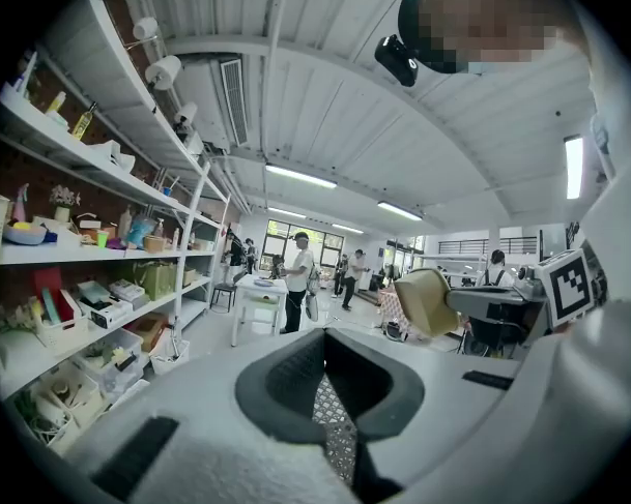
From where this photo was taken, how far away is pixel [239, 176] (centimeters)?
352 centimeters from the camera.

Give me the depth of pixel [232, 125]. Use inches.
It's roughly 58 inches from the lens.

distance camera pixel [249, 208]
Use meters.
Around 4.60 meters.

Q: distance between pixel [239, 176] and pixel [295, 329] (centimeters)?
I get 370 centimeters.

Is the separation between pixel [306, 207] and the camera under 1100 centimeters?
yes

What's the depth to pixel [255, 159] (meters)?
Looks like 2.49 meters.

